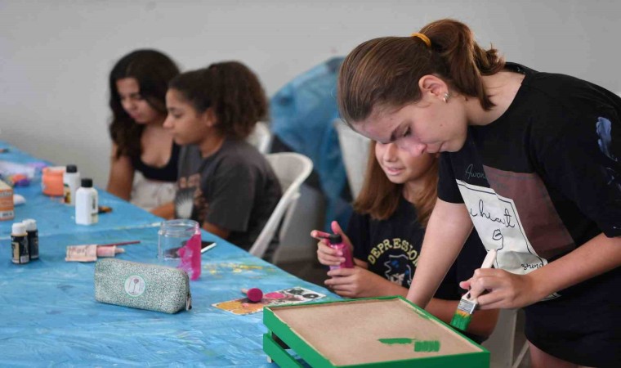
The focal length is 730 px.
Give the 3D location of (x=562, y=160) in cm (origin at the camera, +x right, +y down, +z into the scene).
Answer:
(38, -4, 112)

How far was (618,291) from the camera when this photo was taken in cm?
125

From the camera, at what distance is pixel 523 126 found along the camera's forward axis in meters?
1.17

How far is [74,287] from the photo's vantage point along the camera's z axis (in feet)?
5.01

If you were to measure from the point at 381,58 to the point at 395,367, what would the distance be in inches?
19.2

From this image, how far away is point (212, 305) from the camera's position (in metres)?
1.43

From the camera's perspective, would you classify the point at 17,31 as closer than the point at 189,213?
No

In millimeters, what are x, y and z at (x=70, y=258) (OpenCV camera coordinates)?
(-563, 174, 1725)

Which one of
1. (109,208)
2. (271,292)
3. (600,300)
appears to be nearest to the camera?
(600,300)

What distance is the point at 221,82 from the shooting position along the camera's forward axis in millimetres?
2568

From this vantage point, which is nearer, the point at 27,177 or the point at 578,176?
the point at 578,176

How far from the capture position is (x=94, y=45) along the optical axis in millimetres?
3553

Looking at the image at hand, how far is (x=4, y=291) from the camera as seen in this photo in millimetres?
1491

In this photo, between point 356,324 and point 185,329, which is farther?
point 185,329

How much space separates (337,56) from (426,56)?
2.80m

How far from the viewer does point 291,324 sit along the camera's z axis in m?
1.05

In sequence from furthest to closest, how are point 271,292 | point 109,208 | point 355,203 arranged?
point 109,208 > point 355,203 > point 271,292

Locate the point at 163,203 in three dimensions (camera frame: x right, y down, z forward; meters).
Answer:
(-0.60, 0.08, 3.02)

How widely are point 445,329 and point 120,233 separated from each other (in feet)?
3.86

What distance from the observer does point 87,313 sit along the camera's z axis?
4.51 ft

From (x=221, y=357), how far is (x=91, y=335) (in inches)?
9.7

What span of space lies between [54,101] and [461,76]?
283 cm

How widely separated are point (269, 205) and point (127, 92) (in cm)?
92
